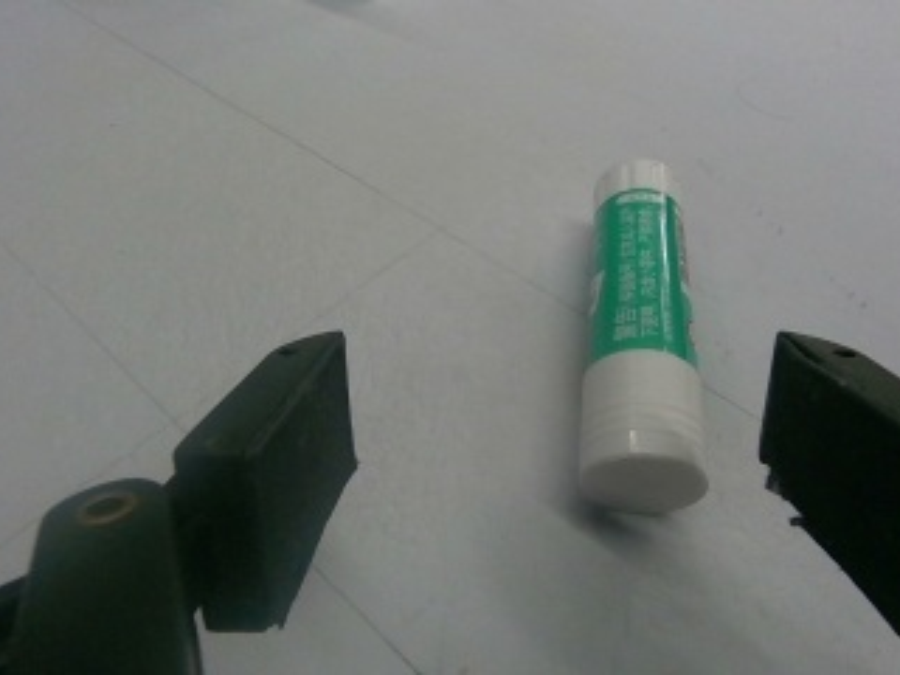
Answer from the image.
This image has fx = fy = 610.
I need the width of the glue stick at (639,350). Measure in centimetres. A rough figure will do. 2
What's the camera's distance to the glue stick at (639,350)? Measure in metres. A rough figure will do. 0.13
